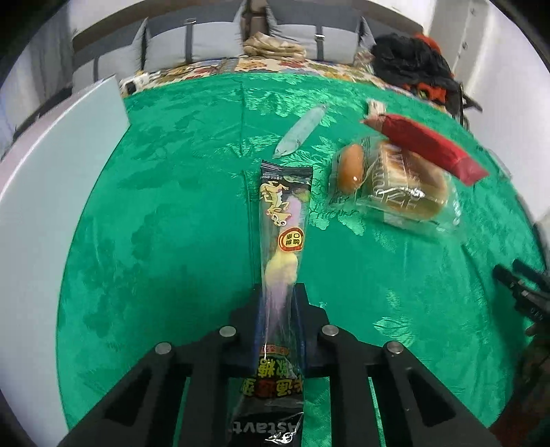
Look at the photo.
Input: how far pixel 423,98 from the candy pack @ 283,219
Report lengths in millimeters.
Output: Pixel 423,98 and the candy pack @ 283,219 are 1231 mm apart.
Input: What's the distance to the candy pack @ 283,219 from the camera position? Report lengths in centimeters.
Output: From where the picture was taken, the candy pack @ 283,219 is about 14.2 cm away.
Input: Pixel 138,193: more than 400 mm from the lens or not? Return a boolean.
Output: false
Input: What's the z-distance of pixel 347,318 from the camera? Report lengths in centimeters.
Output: Pixel 347,318 lies at roughly 12.9 cm from the camera.
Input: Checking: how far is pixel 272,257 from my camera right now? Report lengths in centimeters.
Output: Measured from the camera, pixel 272,257 is 12.9 cm away.
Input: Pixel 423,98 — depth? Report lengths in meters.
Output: Pixel 423,98 has a depth from the camera of 0.753 m.
